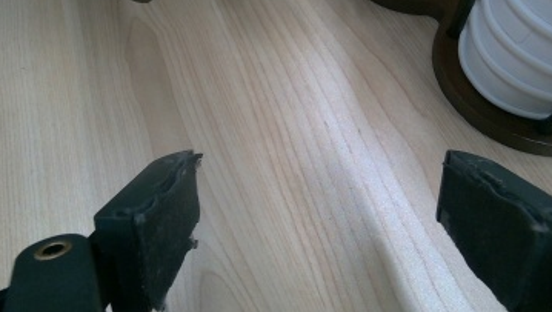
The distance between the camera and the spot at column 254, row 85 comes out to 189 millimetres.
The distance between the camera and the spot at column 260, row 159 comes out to 171 millimetres.
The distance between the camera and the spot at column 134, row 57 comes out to 210 millimetres.
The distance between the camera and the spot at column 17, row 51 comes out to 228 millimetres.
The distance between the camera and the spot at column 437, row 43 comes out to 172 millimetres.
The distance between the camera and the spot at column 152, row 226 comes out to 70 millimetres.
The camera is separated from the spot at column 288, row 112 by 179 millimetres.
